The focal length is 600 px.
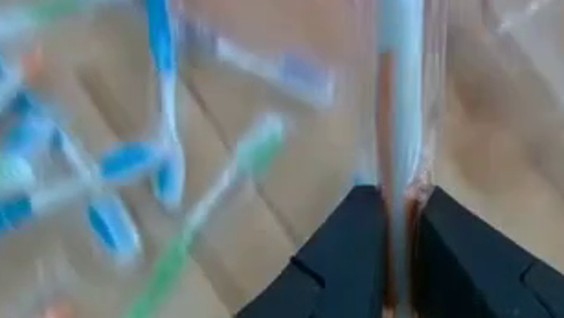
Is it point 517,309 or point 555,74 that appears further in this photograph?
point 555,74

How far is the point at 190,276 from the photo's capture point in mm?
300

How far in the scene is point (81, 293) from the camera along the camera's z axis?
29.9 centimetres

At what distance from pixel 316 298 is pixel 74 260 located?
25.8 centimetres

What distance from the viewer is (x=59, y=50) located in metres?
0.319

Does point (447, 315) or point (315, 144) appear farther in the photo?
point (315, 144)

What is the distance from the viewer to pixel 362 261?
7.5 centimetres

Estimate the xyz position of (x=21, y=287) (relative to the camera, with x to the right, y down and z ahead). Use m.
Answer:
(-0.121, 0.060, 0.300)

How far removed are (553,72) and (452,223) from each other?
25.8 cm

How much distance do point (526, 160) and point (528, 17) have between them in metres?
0.080

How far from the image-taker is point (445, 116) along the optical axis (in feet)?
1.007

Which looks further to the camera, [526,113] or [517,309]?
[526,113]

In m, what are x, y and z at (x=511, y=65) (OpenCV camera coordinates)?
(0.124, -0.050, 0.309)

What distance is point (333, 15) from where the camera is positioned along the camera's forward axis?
317mm

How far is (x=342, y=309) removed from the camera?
0.064 m

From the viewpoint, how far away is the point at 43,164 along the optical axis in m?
0.306

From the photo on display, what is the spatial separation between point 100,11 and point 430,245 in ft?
0.906

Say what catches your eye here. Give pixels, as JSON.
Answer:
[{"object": "handle", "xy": [399, 210]}]
